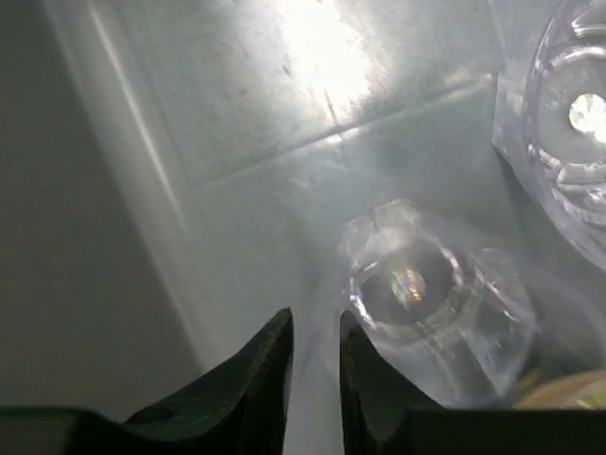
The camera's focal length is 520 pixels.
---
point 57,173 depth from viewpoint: 9.3 inches.
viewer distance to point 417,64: 7.9 inches.
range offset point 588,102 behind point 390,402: 4.4 inches.
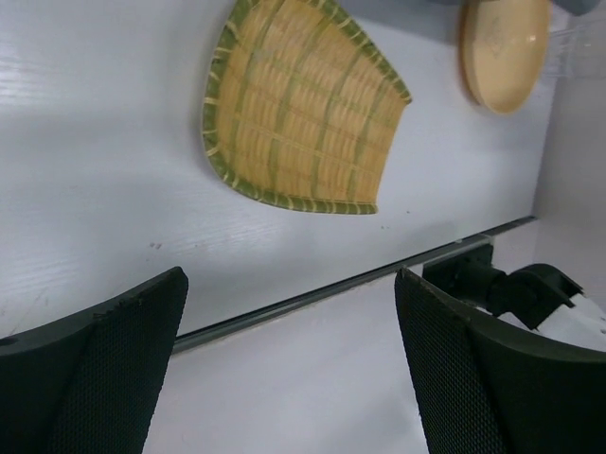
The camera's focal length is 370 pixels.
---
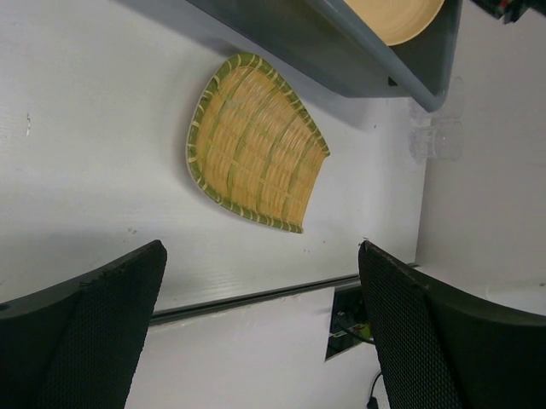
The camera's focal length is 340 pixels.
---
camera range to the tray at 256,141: 15.8 inches.
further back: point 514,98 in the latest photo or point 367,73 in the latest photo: Point 514,98 in the latest photo.
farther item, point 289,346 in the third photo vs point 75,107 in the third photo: Point 289,346 in the third photo.
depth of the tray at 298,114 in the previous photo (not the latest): 12.8 inches.
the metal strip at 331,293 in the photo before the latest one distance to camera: 16.2 inches.
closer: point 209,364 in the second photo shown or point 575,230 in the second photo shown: Point 209,364 in the second photo shown.
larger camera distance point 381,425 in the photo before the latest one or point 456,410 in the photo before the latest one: Point 381,425 in the photo before the latest one.
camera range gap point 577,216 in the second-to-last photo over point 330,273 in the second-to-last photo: 10.8 inches.
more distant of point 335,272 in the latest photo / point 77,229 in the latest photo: Point 335,272 in the latest photo.
